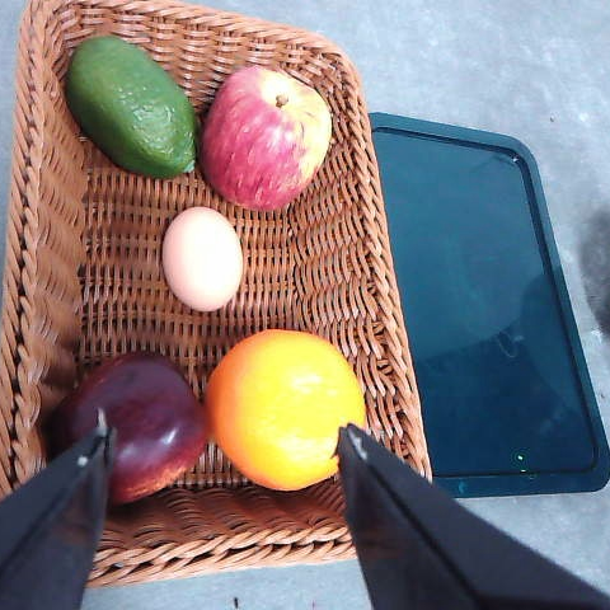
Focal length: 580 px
If you swept your gaze across the photo from one side edge to the other, which edge, left or right, should you start from to reach the green fruit at <128, 104> as late as possible?
Options: left | right
right
Sliding a ruler held flat across the picture from its top edge downward, which of the green fruit at <128, 104> or the egg at <202, 253> does the ruler reach first?
Options: the egg | the green fruit
the green fruit
Which side of the image centre is crowded by the basket at <89, 299>, right or left?
Options: left | right
left
